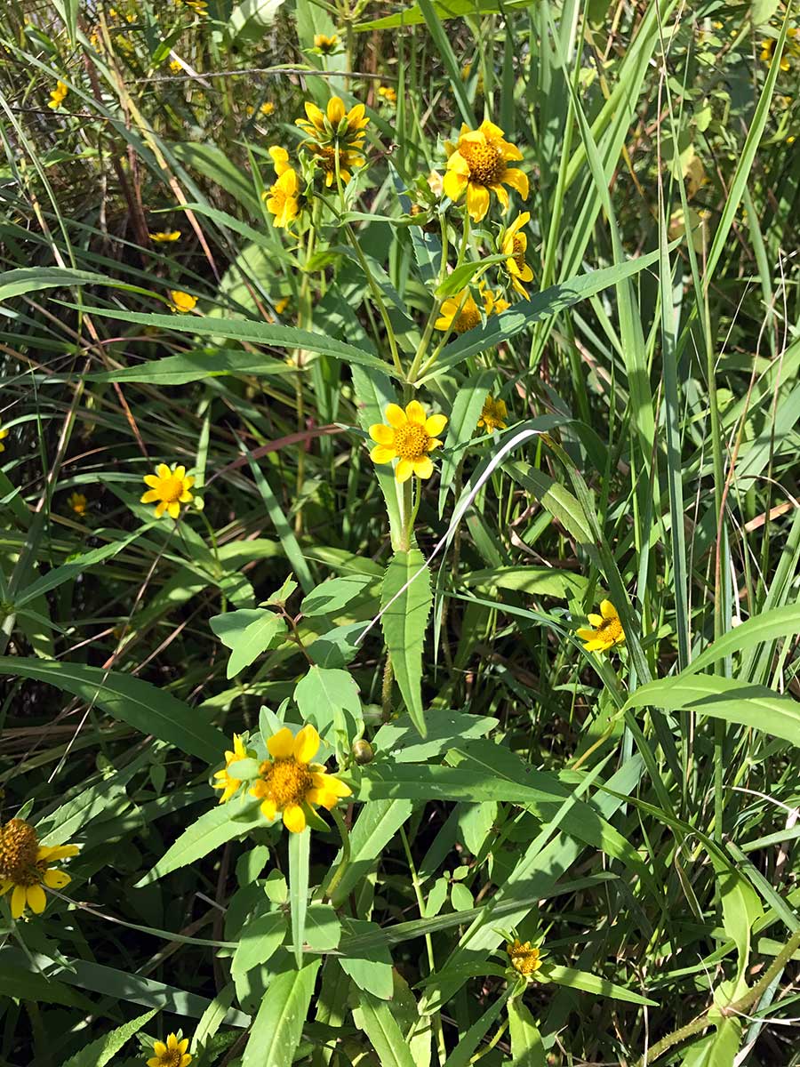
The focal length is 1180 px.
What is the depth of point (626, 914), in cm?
57.7
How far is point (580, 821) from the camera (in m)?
0.518
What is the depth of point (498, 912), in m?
0.528
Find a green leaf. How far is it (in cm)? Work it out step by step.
Pixel: (406, 625)
Edges: (404, 553), (423, 736)
Size in pixels = √((423 − 404)² + (736 − 553)²) = 184 px
Actual size ≈ 7.5 cm
Distance from the camera = focal length × actual size ÷ size in pixels = 1180 × 7.5 ÷ 184 = 48.1 cm
